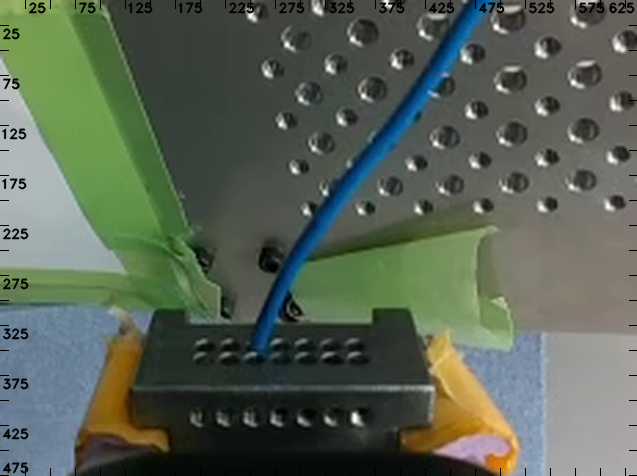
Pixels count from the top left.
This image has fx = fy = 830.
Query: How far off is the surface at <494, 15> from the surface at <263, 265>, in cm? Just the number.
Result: 13.5
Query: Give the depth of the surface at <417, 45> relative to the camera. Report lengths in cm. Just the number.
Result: 24.6
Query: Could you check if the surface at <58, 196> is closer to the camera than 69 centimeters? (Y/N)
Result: Y
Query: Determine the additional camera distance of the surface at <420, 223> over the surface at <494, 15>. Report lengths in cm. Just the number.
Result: 6.3
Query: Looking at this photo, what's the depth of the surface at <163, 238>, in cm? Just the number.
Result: 33.0
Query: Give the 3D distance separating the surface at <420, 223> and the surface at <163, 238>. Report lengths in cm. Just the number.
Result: 10.3
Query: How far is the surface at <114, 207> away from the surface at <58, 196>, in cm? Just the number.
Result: 2.4
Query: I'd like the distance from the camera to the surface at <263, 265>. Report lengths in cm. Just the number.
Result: 32.6
